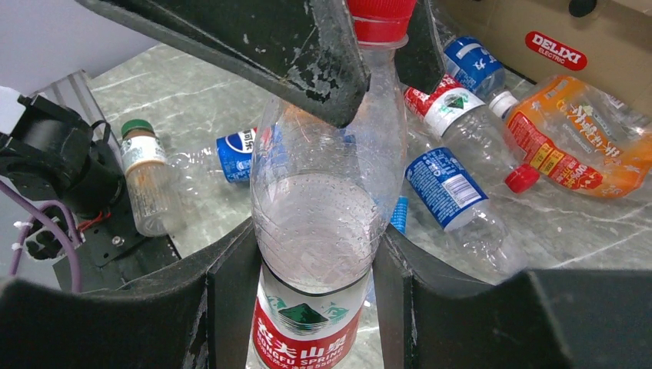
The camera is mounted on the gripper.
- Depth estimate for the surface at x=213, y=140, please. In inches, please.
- 18.5 inches
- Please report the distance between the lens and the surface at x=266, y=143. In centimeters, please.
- 10.5 centimeters
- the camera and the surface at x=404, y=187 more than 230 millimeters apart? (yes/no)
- yes
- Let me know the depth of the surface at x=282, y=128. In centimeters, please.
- 10.0 centimeters
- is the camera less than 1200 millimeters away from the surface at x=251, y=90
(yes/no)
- yes
